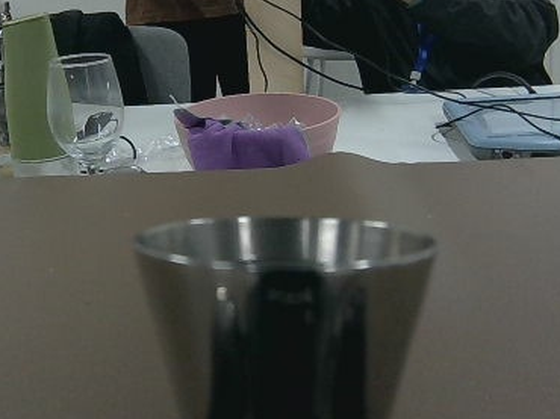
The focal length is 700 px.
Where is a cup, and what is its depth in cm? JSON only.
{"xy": [286, 313], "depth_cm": 18.9}
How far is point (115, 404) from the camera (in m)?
0.32
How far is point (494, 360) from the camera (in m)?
0.33
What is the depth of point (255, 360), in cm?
19.2
